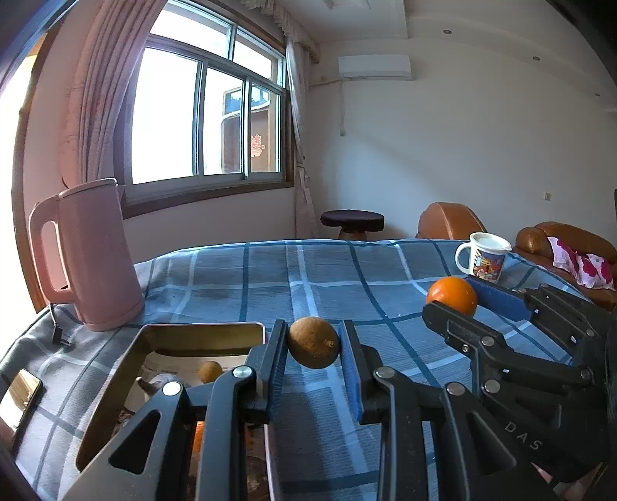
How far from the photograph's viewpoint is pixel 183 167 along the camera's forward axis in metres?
1.241

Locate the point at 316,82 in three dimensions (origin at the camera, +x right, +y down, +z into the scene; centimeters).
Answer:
(6.7, -213.2, 214.8)

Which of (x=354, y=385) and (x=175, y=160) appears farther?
(x=175, y=160)

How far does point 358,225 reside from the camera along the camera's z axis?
2134mm

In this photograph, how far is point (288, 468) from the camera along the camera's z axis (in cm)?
12.9

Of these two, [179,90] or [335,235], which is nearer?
[179,90]

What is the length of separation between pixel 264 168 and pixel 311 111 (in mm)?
985

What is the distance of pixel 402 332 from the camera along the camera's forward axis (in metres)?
0.294

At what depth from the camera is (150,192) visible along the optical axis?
100.6cm

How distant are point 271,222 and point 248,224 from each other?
353 mm

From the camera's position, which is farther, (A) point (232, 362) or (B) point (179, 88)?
(B) point (179, 88)

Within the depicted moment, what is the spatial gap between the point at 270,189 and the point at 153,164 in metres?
1.158

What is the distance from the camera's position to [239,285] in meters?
0.390

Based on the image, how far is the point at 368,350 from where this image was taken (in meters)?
0.096

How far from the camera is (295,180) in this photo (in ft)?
7.951

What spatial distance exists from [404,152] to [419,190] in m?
0.443

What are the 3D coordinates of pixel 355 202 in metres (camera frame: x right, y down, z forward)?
(0.509, -0.705, 2.565)

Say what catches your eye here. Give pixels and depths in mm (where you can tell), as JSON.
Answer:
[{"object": "pink electric kettle", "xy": [87, 254]}, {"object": "small brown round fruit", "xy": [313, 342], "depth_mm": 105}, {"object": "stool", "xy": [352, 222], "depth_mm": 2120}, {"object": "open metal tin", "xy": [116, 378]}, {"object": "white printed mug", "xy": [484, 262], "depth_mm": 382}, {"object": "phone", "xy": [21, 397]}]
